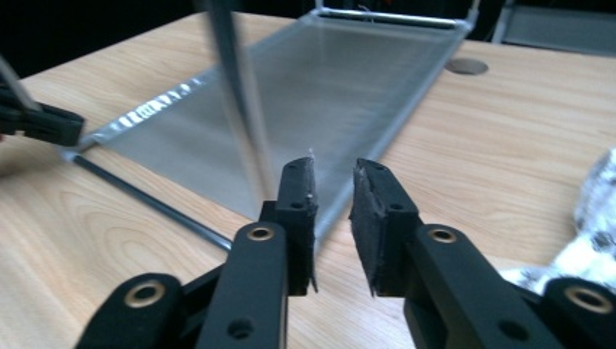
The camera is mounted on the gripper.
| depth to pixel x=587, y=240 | 0.17 meters |
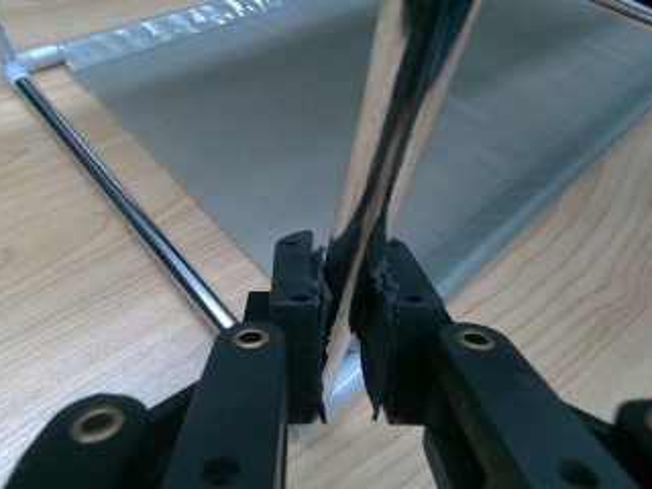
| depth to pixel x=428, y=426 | 0.08 meters |
